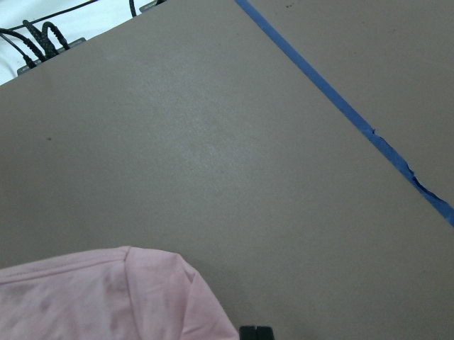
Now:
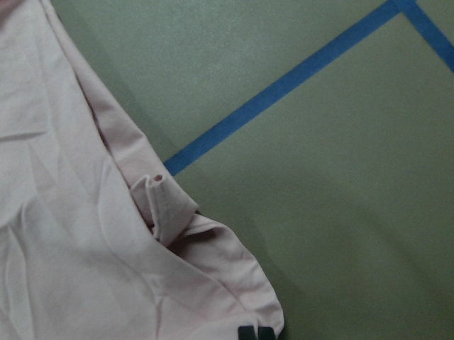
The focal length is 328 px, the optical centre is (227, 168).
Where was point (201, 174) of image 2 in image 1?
out of view
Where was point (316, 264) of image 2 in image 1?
out of view
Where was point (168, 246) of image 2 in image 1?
out of view
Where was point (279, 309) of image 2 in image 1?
out of view
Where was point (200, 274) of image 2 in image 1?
out of view
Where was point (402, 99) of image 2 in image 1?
out of view
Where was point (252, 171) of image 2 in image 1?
out of view
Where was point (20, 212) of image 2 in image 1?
out of view
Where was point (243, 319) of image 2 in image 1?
out of view
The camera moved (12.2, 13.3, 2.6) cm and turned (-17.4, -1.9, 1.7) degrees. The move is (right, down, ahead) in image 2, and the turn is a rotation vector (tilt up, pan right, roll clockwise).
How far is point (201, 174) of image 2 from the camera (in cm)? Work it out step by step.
In image 1: out of view, so can't triangulate
Estimated depth: about 18.5 cm
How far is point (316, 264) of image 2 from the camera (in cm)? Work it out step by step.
In image 1: out of view, so can't triangulate
Estimated depth: about 17.5 cm
